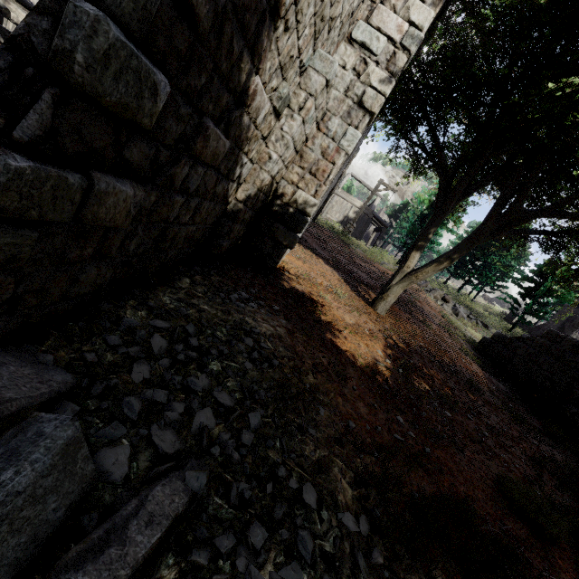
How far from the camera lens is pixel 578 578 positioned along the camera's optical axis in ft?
10.7

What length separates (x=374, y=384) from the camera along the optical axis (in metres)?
4.88

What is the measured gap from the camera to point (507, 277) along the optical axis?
30.8 metres

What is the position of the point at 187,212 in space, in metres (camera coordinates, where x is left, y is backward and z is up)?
(1.33, -3.78, 1.01)

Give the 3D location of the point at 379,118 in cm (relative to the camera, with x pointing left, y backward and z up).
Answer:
(-283, -909, 538)

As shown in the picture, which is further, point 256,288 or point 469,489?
point 256,288

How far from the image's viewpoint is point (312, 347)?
4.69m

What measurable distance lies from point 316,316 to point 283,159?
123 inches

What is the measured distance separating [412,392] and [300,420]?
3136mm

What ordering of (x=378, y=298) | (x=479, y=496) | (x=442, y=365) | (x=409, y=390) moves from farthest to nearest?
(x=378, y=298) → (x=442, y=365) → (x=409, y=390) → (x=479, y=496)

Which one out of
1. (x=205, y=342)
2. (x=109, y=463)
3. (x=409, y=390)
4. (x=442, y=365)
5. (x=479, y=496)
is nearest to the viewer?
(x=109, y=463)

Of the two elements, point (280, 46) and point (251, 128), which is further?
point (251, 128)

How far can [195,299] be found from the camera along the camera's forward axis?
4.14 m

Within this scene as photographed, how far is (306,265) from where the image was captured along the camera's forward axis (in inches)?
360

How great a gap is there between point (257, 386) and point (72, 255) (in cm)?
219

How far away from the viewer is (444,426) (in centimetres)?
489

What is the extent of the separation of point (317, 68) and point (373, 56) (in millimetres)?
1931

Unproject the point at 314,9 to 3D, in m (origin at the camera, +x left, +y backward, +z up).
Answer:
(-0.33, -3.80, 3.67)

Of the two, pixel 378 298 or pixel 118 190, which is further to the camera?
pixel 378 298

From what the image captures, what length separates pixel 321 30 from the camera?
4.45 metres

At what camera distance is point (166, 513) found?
5.78ft

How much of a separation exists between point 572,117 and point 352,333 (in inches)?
242

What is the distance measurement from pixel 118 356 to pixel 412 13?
307 inches
